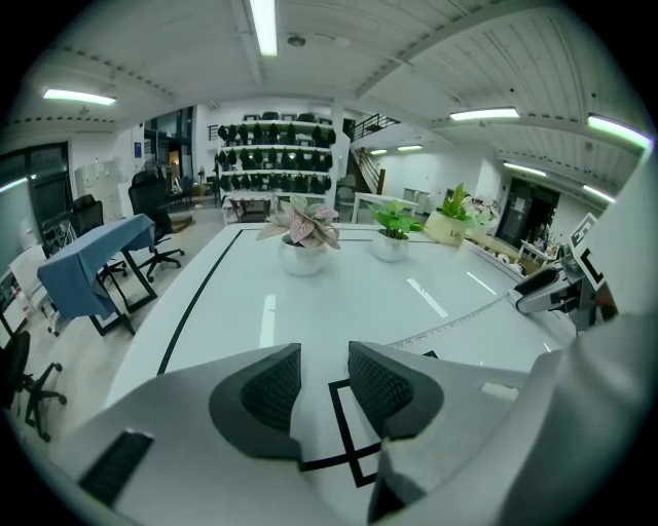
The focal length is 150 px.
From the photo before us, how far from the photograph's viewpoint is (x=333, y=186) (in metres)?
3.045

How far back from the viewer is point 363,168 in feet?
17.048

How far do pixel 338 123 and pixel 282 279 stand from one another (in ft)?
11.695

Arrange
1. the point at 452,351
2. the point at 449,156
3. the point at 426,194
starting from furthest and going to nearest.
1. the point at 426,194
2. the point at 449,156
3. the point at 452,351

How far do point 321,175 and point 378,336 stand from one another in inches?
119.33

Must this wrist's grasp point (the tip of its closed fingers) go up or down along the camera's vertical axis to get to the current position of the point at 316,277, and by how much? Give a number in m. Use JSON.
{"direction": "up", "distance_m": 0.038}

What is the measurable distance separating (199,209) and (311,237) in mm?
4261

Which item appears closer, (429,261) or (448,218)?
(429,261)

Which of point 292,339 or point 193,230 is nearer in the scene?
point 292,339

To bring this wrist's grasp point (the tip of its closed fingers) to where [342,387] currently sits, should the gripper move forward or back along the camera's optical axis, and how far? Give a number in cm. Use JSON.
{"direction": "back", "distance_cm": 1.9}

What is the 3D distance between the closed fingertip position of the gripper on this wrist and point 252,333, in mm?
73

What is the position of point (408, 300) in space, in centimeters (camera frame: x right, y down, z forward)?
(10.0, 4.3, 17.5)

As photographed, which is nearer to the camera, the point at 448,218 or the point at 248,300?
the point at 248,300

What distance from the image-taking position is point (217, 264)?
20.2 centimetres

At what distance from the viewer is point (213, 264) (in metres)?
0.201

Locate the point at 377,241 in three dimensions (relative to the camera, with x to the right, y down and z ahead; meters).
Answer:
(0.083, -0.039, 0.244)

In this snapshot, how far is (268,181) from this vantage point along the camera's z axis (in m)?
2.428

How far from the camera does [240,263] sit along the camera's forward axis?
21.1 cm

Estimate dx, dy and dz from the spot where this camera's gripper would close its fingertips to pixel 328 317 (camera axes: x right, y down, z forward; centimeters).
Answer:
(-0.7, -0.3, 3.5)

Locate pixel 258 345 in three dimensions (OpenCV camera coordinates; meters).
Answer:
(-0.055, 0.065, 0.111)

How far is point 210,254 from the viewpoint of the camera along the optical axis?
22.7cm

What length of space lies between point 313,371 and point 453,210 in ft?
1.552

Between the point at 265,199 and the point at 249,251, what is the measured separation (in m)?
2.004

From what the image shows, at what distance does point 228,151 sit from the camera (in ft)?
6.470

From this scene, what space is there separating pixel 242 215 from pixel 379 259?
8.519ft

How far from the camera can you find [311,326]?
0.442ft

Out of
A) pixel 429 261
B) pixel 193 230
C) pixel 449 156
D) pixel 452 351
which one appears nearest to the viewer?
pixel 452 351
